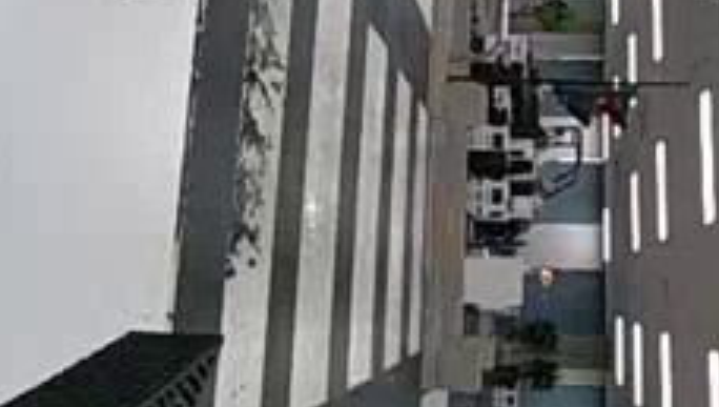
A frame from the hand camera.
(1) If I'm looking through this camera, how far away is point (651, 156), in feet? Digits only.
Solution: 29.5
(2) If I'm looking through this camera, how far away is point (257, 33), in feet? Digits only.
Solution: 8.8
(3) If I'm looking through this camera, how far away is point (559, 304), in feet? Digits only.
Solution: 49.2
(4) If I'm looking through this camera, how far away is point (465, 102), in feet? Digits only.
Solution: 22.8
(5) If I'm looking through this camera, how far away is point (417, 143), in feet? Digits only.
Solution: 19.9
